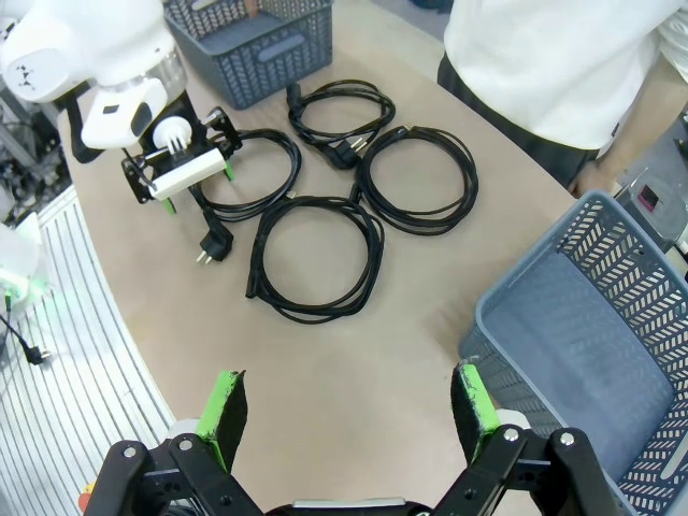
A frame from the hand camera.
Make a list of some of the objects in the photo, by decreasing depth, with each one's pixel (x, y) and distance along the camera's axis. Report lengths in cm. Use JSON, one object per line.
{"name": "gray plastic basket", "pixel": [246, 58], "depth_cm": 50.5}
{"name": "coiled black power cable", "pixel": [341, 151], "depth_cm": 50.4}
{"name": "coiled black power cable", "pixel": [238, 212], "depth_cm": 50.0}
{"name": "coiled black power cable", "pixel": [432, 223], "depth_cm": 47.2}
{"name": "coiled black power cable", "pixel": [258, 284], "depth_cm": 45.2}
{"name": "gray plastic basket", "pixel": [588, 331], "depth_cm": 41.1}

